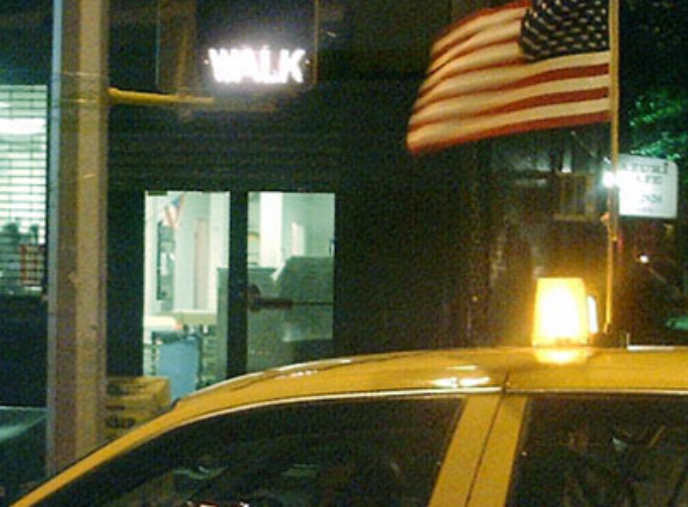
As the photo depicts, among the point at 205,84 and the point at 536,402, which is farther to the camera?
the point at 205,84

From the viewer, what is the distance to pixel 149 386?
8.82 metres

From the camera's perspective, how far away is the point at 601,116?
6072 millimetres

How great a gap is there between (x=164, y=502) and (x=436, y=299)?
26.4ft

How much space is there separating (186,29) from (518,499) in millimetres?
4307

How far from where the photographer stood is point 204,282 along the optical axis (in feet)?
42.4

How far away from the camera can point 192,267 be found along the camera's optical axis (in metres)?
12.9

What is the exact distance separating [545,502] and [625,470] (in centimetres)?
43

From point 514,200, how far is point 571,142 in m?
4.41

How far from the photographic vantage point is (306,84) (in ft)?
24.1

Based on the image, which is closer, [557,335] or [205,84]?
[557,335]

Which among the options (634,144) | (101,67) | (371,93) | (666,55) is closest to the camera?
(101,67)

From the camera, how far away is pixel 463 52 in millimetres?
7735

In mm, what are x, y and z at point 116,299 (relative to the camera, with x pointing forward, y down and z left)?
(12794, 414, 2028)

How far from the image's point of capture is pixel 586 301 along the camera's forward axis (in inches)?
177

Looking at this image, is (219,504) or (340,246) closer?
(219,504)

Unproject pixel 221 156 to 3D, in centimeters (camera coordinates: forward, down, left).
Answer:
(1224, -83, 105)

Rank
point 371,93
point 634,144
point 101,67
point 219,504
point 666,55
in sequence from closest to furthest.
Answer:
1. point 219,504
2. point 101,67
3. point 371,93
4. point 666,55
5. point 634,144

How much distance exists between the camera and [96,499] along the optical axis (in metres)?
3.04

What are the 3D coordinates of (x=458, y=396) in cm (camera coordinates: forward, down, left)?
(300, 30, -24)

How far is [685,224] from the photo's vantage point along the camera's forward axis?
25.5 meters

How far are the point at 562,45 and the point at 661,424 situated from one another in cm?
374

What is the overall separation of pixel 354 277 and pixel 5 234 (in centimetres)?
319
